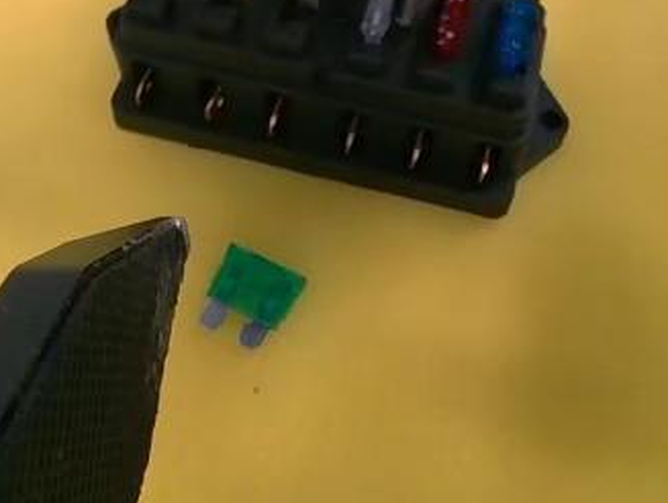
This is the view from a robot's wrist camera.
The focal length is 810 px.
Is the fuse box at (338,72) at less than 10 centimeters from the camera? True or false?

False

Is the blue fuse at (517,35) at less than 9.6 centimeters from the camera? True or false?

False

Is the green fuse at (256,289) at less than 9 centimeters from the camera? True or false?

False

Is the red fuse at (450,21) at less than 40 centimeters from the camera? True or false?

True

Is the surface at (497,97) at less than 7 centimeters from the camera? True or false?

False

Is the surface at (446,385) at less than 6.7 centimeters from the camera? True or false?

False

